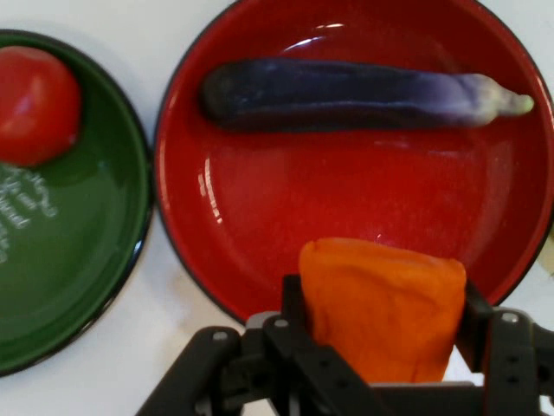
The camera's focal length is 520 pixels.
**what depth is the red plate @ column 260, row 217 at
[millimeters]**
349 millimeters

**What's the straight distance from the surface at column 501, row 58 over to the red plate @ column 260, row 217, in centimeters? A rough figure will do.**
18 centimeters

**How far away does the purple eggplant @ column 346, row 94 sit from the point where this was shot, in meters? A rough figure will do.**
0.33 meters

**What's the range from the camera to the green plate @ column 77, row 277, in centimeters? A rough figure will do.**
35 centimeters

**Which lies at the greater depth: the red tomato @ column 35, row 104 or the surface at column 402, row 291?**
the red tomato @ column 35, row 104

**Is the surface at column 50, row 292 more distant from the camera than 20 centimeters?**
yes

